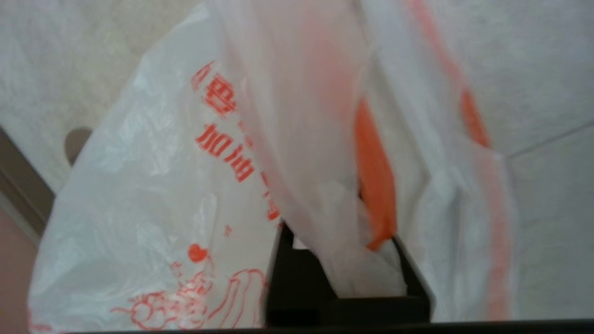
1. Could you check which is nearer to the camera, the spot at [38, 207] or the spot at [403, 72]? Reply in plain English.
Weighing the spot at [38, 207] against the spot at [403, 72] for camera distance, the nearer is the spot at [403, 72].
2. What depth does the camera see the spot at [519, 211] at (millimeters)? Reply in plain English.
The depth of the spot at [519, 211] is 218 millimeters.
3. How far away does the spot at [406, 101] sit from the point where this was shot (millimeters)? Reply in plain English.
The camera is separated from the spot at [406, 101] by 188 millimeters.
